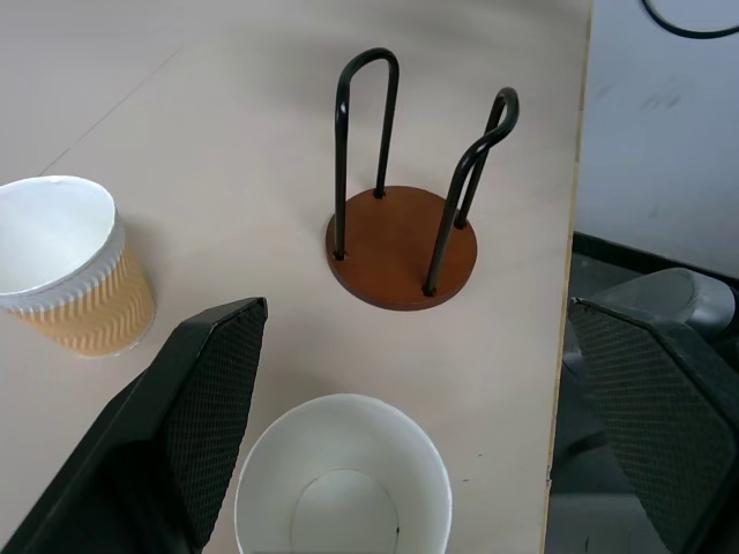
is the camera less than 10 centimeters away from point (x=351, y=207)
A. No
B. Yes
A

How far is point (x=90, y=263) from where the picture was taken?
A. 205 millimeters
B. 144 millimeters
A

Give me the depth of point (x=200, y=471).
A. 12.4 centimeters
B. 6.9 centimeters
B

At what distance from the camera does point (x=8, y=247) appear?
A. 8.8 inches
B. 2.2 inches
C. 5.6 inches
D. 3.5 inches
A

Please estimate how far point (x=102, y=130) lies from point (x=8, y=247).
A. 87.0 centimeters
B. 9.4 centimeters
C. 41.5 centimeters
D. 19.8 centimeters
D

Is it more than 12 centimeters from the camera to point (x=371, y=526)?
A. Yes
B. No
A

